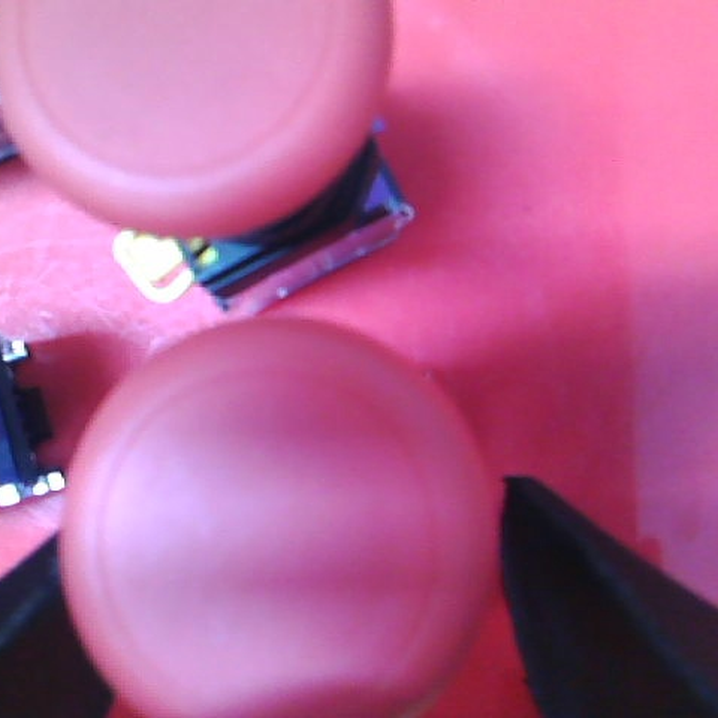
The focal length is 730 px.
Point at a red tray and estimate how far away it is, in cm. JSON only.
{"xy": [582, 225], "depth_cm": 13.8}
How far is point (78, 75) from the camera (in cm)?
6.6
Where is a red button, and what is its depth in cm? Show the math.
Pixel: (278, 516)
Edge pixels: (63, 518), (498, 518)
Span in the image = 498 − 63 = 435 px
True span ≈ 3.9 cm
Distance from the camera = focal length × true span / span in the image = 730 × 3.9 / 435 = 6.5 cm
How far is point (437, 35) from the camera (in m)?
0.142
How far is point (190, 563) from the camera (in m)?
0.062
